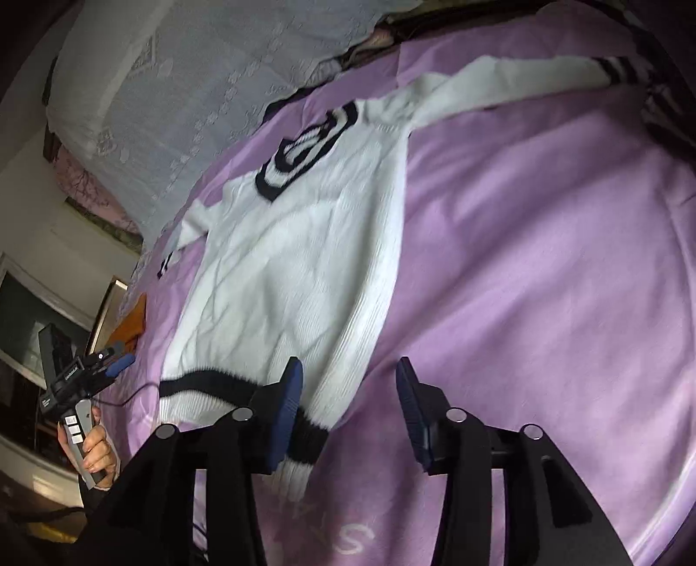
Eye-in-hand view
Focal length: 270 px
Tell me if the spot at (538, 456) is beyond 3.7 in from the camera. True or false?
false
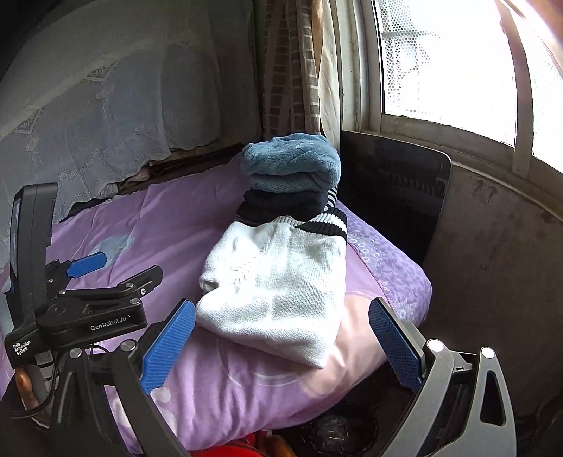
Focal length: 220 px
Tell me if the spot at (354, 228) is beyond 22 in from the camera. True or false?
false
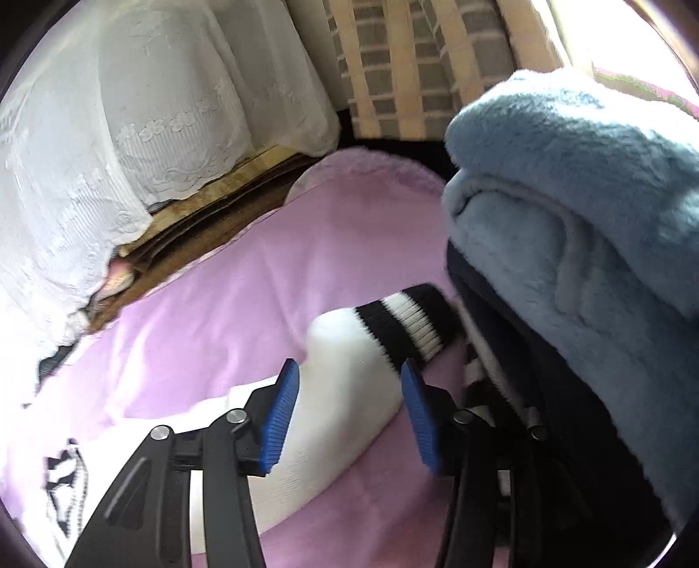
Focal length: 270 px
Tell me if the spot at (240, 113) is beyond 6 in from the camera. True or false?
true
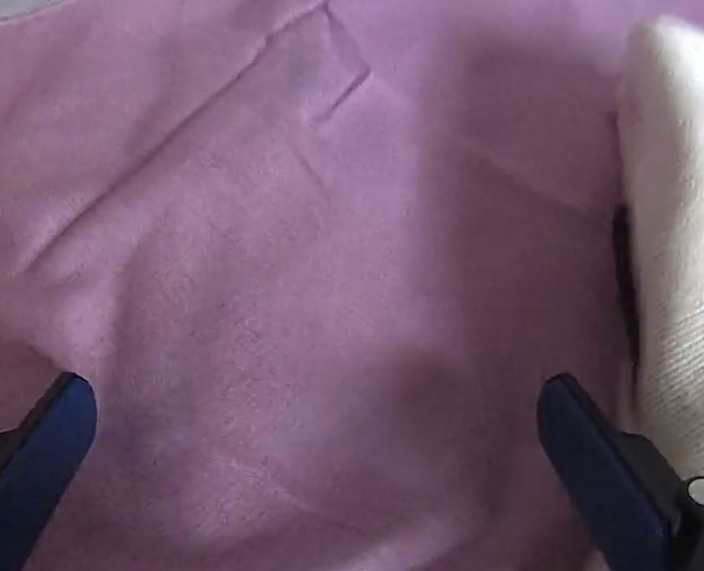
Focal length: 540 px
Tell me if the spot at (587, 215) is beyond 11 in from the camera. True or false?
false
